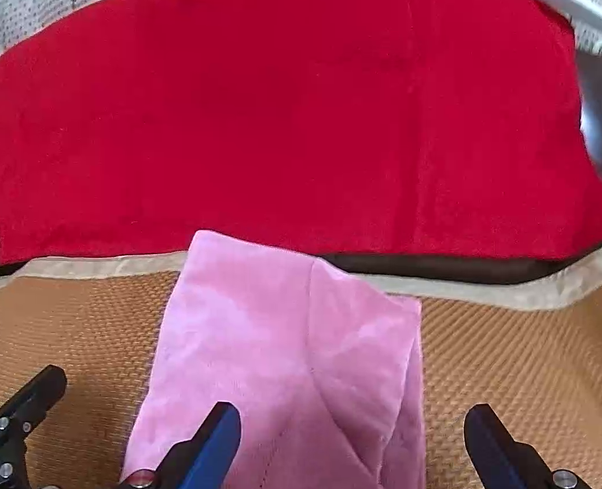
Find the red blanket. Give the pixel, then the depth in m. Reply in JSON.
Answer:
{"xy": [284, 104], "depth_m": 0.473}

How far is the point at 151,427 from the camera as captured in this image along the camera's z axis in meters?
0.178

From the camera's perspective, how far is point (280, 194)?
1.526 feet

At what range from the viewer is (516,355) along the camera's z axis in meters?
0.310

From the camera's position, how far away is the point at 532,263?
1.386 ft

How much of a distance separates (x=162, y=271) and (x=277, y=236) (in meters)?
0.154

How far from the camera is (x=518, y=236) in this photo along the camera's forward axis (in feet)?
1.384

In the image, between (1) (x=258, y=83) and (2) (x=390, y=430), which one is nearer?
(2) (x=390, y=430)

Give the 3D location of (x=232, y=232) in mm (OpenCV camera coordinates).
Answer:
(-91, -18, 473)

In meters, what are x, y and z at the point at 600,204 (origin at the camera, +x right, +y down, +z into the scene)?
(0.449, -0.086, 0.402)

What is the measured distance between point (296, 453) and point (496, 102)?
1.678 feet

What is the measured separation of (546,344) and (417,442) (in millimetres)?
246

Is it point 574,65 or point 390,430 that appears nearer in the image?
point 390,430

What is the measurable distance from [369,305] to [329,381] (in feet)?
0.227

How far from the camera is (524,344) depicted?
1.065ft

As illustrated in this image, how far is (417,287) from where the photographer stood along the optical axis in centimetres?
41.3

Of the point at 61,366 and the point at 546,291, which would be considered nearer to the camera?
the point at 61,366

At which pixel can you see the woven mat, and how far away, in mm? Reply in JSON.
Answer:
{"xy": [574, 376], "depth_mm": 282}

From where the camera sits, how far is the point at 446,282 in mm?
420
